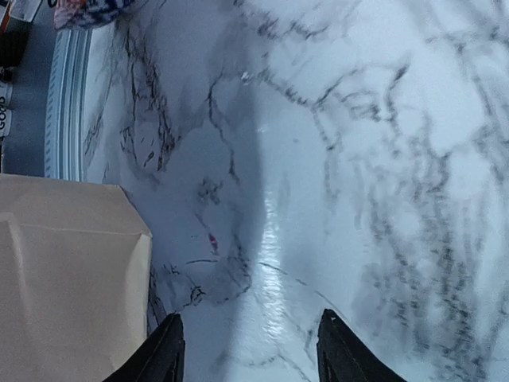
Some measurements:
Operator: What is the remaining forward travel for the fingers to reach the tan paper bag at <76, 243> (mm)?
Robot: Depth-wise, along the approach, the tan paper bag at <76, 243> lies in front of the fingers by 35 mm.
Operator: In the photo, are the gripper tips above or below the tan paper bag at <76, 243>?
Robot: In the photo, the gripper tips are below the tan paper bag at <76, 243>.
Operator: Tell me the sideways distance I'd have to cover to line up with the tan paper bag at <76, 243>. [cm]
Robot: The left/right displacement of the tan paper bag at <76, 243> relative to the tool tip is 8.9 cm left.
